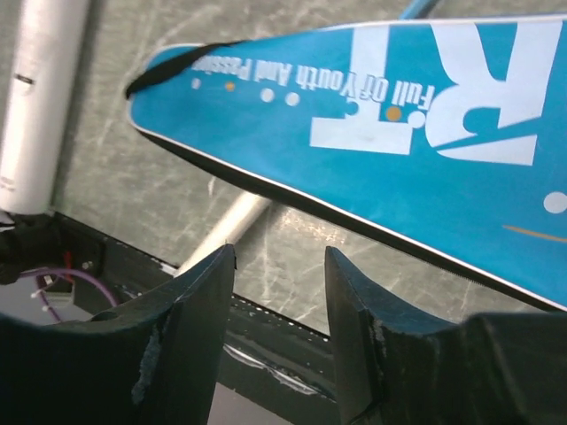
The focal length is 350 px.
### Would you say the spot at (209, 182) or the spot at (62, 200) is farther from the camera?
the spot at (62, 200)

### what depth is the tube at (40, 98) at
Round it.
17 inches

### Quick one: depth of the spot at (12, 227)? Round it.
18 inches

